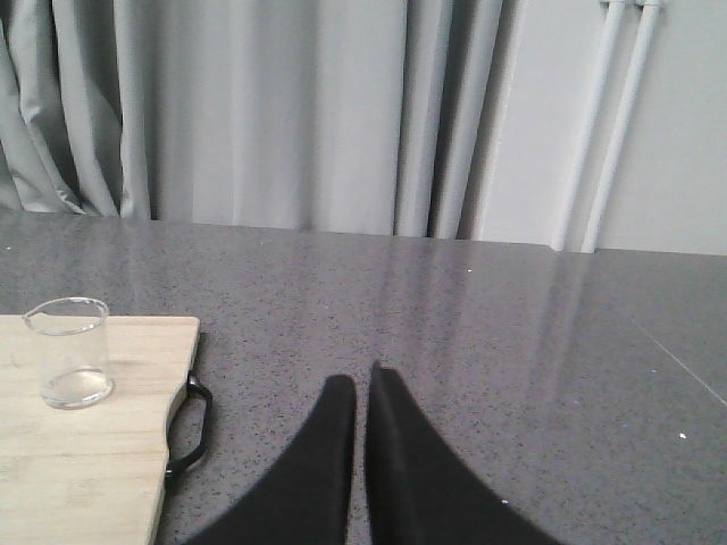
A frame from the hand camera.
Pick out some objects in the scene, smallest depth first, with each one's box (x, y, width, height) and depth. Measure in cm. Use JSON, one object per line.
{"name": "wooden board", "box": [0, 316, 199, 229], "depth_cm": 32.0}
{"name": "clear glass cup", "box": [23, 297, 91, 112], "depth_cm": 36.2}

